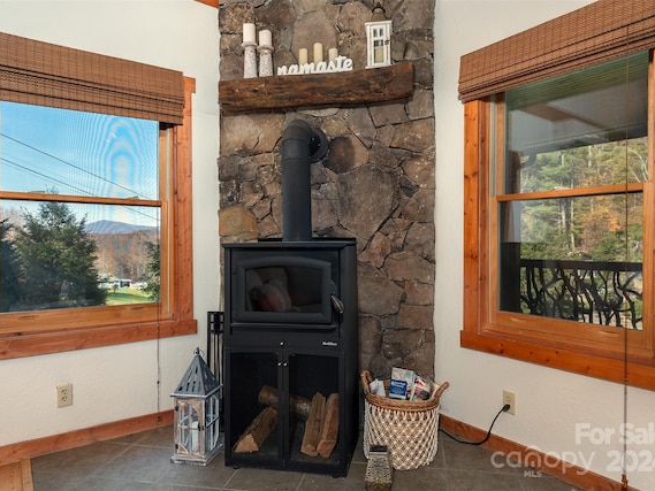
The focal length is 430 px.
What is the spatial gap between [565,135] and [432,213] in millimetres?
812

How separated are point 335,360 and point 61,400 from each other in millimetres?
1586

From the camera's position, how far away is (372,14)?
8.87 ft

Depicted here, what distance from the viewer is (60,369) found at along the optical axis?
7.89ft

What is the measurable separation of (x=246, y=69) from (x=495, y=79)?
155cm

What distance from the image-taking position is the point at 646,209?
73.6 inches

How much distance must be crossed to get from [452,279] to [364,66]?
145cm

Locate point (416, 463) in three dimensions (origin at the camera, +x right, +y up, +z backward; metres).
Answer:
(0.45, -1.11, -2.16)

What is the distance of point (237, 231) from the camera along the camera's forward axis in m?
2.89

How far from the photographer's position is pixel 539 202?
2317 millimetres

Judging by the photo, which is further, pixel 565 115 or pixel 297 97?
pixel 297 97

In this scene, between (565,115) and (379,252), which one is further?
(379,252)

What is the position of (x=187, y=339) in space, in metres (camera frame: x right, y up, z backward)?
(-0.93, -0.62, -2.82)

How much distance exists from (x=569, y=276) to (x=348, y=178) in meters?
1.36

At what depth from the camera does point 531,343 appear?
7.27ft

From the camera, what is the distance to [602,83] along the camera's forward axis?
81.3 inches

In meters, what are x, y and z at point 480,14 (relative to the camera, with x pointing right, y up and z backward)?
(0.86, 1.30, -2.41)

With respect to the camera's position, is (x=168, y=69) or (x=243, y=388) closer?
(x=243, y=388)

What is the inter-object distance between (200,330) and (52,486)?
3.68 feet

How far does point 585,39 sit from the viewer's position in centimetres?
194

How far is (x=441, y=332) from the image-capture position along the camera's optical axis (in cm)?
262
